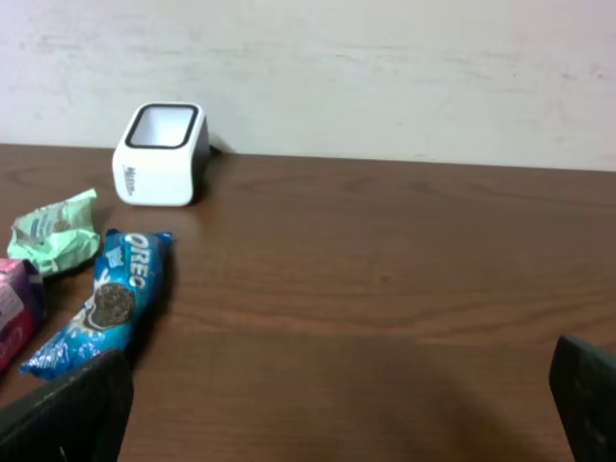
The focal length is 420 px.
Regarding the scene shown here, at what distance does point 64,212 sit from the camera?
40.8 centimetres

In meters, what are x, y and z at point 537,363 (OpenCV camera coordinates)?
(0.167, 0.097, 0.291)

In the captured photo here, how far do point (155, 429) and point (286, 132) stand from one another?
426 millimetres

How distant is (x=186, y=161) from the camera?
1.499ft

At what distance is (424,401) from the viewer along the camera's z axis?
269mm

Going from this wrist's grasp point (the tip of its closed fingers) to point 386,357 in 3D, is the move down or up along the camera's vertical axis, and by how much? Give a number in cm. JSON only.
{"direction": "down", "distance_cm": 5.7}

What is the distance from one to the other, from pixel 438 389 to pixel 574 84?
1.495 ft

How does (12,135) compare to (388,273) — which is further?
(12,135)

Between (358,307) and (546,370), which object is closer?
(546,370)

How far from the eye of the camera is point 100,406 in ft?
0.283

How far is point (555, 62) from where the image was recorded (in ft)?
1.640

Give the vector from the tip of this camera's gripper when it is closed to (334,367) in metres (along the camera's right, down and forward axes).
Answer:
(0.014, 0.062, 0.199)

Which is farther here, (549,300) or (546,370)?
(549,300)

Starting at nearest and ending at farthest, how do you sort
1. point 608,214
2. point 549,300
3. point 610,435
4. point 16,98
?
point 610,435 → point 549,300 → point 608,214 → point 16,98

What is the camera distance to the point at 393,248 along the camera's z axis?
0.414 meters

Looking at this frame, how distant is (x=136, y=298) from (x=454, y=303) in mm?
251

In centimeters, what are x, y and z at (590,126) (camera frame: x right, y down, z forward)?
(38.3, -14.2, 53.7)

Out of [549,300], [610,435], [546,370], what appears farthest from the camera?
[549,300]

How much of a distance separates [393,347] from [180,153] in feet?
0.999

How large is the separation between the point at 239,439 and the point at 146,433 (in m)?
0.056

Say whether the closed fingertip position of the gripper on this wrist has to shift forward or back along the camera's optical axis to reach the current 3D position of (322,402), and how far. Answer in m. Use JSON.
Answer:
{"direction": "forward", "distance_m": 0.175}

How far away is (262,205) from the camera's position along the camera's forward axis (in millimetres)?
487

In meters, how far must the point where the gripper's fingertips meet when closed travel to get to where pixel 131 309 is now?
0.243

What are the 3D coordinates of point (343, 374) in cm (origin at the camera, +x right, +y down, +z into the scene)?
(2.5, 9.9, 28.8)

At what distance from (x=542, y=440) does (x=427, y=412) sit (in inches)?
2.71

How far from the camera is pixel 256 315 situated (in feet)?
1.110

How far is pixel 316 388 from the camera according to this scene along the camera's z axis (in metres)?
0.279
